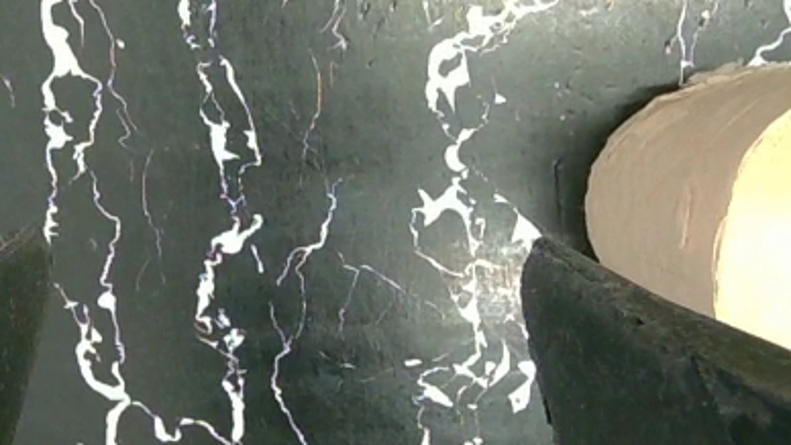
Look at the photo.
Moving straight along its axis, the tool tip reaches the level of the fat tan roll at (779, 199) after 1.5 in.
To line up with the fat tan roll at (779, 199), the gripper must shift right.
